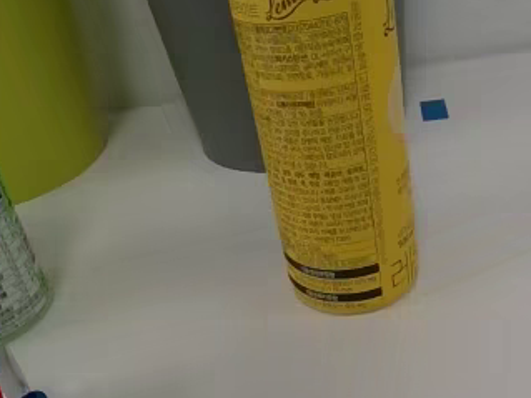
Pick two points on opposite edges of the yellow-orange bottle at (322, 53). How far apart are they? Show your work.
Physical size ≈ 5.9 cm
Edges: (244, 63), (396, 44)
Apparent size = √((396 - 244)² + (63 - 44)²) = 153 px
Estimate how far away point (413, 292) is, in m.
0.309
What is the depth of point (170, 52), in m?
0.436
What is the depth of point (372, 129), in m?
0.255
